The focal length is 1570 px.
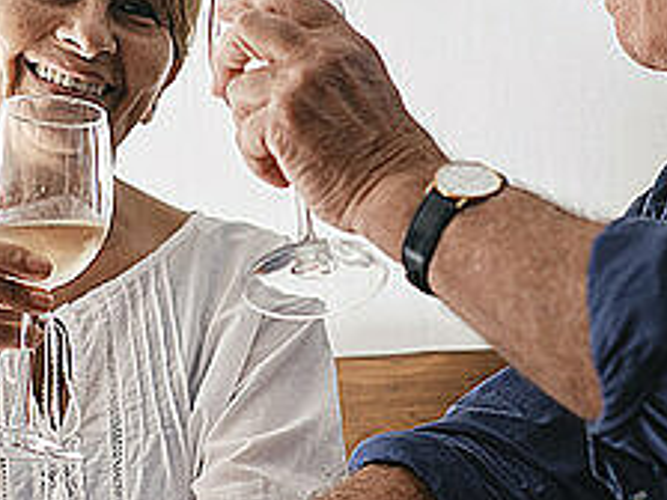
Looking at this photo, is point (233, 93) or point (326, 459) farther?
point (326, 459)

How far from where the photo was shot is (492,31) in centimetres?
189

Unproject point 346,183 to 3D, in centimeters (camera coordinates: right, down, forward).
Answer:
(1, -4, 100)

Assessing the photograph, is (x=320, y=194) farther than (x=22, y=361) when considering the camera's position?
No

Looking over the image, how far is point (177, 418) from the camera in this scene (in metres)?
1.61

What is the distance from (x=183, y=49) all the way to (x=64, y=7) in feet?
0.63

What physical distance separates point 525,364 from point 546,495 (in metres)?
0.50

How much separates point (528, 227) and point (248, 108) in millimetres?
233

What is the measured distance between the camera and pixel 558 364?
0.88 meters

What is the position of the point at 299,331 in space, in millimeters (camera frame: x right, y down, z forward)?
(-35, 84, 1608)

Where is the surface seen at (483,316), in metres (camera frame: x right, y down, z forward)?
(0.09, 0.04, 0.92)

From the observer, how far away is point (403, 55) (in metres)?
1.95

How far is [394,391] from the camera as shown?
1810 millimetres

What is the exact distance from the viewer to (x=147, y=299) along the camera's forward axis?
5.49 feet

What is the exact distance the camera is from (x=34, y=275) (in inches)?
48.0

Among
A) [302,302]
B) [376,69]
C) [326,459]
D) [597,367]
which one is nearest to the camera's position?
[597,367]

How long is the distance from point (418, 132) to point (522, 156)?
0.85m

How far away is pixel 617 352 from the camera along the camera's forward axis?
33.7 inches

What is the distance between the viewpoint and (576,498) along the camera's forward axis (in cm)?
139

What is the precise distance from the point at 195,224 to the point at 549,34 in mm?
478

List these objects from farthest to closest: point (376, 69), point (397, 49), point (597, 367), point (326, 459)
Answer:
point (397, 49) > point (326, 459) > point (376, 69) > point (597, 367)

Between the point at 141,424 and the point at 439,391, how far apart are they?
0.36m
